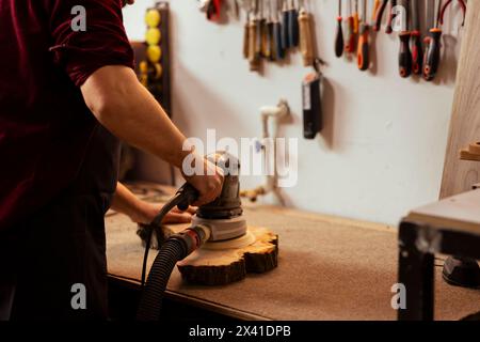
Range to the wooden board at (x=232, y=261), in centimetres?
Somewhere near 245.3 cm.
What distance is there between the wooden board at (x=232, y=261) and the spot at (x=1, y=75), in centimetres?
Looks like 73.9 cm.
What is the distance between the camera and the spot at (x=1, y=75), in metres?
The camera is 2.218 m from the spot at (x=1, y=75).
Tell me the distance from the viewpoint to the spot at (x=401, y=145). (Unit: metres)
The camera is 2.971 m from the spot at (x=401, y=145).
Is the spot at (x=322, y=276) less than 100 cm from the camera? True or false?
False
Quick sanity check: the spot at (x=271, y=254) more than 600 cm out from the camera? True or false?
False
